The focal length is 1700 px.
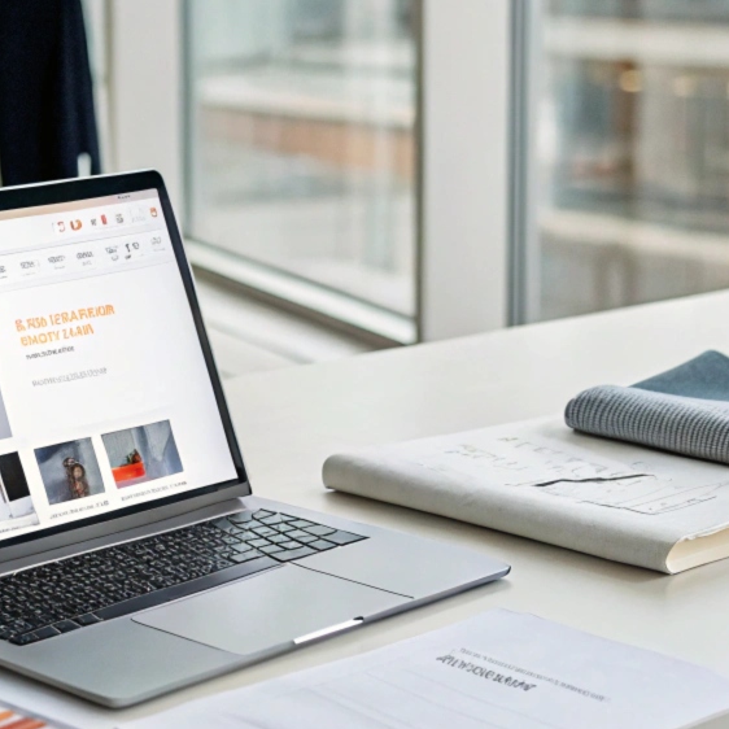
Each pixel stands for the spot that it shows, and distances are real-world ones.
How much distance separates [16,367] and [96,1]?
3488 mm

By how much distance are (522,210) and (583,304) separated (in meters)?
0.23

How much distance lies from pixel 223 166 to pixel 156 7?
17.8 inches

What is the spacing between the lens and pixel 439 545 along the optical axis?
112 centimetres

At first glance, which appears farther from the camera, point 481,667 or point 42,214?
point 42,214

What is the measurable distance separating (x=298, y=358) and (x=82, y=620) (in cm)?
277

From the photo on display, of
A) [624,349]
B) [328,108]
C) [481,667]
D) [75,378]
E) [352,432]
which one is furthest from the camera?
[328,108]

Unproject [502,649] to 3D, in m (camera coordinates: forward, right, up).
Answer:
(0.95, 0.08, -0.16)

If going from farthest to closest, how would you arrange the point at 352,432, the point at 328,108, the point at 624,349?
the point at 328,108 > the point at 624,349 > the point at 352,432

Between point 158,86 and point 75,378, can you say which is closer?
point 75,378

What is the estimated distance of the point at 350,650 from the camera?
37.7 inches

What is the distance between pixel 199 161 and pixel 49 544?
3.31 metres

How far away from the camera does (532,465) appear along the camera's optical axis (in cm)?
126

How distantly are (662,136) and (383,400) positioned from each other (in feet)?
5.64

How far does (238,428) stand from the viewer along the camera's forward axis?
144cm

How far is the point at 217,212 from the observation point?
4.32 m

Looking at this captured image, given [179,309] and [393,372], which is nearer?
[179,309]

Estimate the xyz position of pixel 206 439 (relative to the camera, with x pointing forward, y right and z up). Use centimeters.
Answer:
(118, -11, -5)

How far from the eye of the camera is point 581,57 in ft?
10.7

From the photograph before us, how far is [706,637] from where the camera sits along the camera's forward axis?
3.22 ft

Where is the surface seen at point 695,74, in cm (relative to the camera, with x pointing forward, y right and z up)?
(300, 58, 51)

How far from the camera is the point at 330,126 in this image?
384 centimetres

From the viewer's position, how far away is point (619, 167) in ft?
10.5
